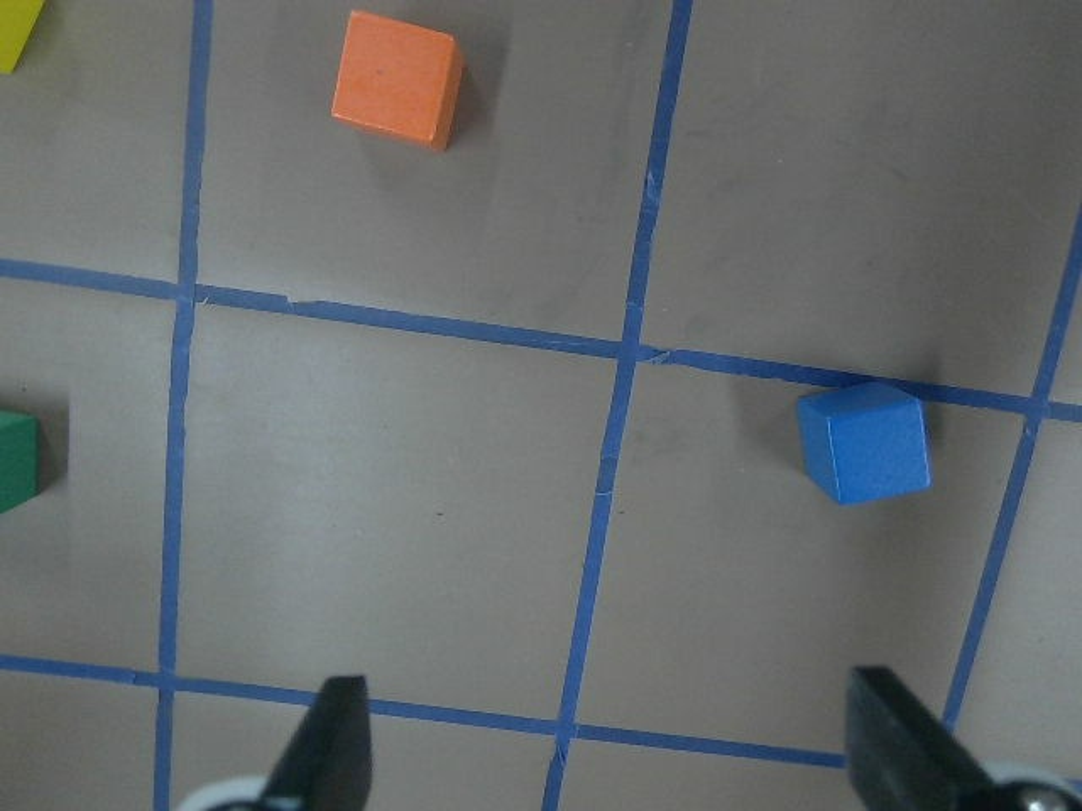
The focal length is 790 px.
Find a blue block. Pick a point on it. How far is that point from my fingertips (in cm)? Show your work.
Where the fingertips would meet: pixel (602, 688), depth ~ 16.0 cm
Blue block: pixel (863, 431), depth ~ 39.9 cm
Forward = object depth - fingertip depth = 39.9 - 16.0 = 23.9 cm
Right of the fingertips ~ 15.0 cm
Down from the fingertips ~ -4.4 cm
Straight-line distance = sqrt(forward**2 + right**2 + down**2) = sqrt(23.9**2 + 15.0**2 + (-4.4)**2) = 28.6 cm
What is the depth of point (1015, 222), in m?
0.43
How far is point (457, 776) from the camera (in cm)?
49.4
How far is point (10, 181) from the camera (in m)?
0.42
